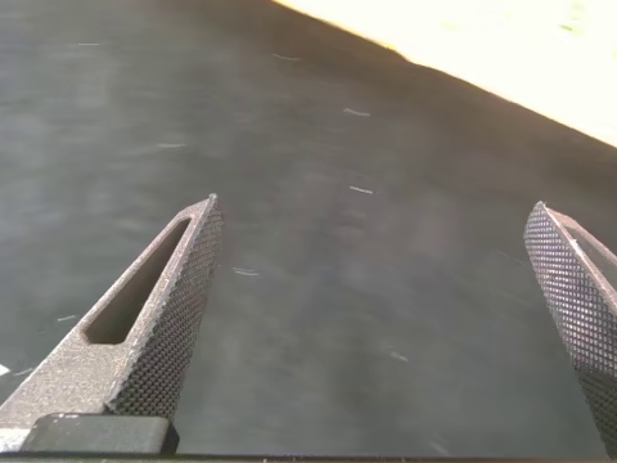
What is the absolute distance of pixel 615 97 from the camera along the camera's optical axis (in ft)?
0.628

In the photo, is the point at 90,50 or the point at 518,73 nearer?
the point at 518,73

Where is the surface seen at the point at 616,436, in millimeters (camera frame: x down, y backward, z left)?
(42, -79, -63)

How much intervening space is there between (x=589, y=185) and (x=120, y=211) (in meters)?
0.252

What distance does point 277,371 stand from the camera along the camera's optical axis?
0.236 meters

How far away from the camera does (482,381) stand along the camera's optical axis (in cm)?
21.4

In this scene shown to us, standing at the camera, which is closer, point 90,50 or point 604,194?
point 604,194

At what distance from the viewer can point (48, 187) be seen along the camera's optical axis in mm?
254

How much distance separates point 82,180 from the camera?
24.9cm

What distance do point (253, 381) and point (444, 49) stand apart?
0.672 ft

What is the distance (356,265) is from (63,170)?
6.96 inches

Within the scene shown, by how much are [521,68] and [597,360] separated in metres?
0.162

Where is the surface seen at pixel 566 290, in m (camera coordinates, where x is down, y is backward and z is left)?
(0.015, -0.100, -0.066)

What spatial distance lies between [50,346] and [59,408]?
0.226m

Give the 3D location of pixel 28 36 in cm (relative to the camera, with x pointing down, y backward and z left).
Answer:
(-11.0, -24.8, 15.7)

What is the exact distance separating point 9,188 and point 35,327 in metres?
0.084

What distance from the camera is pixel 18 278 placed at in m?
0.262

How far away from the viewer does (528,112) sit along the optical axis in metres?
0.201

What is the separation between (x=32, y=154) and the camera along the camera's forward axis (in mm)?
254

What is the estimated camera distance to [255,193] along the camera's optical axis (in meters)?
0.231

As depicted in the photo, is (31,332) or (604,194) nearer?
(604,194)

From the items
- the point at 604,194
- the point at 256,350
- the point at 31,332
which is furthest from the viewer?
the point at 31,332

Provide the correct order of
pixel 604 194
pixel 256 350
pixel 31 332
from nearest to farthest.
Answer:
1. pixel 604 194
2. pixel 256 350
3. pixel 31 332
